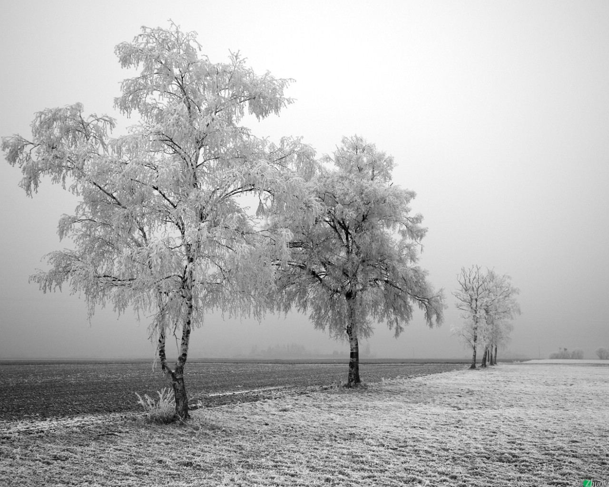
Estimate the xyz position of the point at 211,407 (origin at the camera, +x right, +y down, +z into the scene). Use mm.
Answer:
(-3667, 6480, 15695)

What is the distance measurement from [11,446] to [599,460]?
13365 mm

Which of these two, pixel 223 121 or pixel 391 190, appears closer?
pixel 223 121

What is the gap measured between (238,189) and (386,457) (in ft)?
28.1

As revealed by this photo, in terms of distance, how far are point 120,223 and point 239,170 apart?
12.3ft

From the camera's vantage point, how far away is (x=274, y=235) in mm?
12617

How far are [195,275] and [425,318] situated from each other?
1711 centimetres

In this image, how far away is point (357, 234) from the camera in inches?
860

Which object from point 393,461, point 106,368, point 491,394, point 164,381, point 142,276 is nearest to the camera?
point 393,461

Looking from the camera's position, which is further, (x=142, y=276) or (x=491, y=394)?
(x=491, y=394)

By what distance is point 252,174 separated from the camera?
11.9 m

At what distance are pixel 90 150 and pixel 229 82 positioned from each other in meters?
4.95

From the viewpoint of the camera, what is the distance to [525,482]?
7199mm

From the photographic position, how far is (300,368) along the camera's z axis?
5481 cm

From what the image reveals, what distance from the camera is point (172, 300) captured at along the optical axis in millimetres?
10828

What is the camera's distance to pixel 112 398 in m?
19.3

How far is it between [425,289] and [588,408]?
924 cm

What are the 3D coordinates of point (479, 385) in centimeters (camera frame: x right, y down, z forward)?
(1131, 919, 2569)

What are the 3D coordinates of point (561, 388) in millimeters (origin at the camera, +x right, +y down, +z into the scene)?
(16199, 9126, 25078)

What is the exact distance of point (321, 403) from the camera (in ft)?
55.6

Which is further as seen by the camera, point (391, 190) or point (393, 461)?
point (391, 190)

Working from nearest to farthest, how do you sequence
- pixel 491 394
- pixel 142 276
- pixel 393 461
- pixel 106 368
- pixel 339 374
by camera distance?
pixel 393 461
pixel 142 276
pixel 491 394
pixel 339 374
pixel 106 368

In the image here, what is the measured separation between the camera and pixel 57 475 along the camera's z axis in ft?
24.3
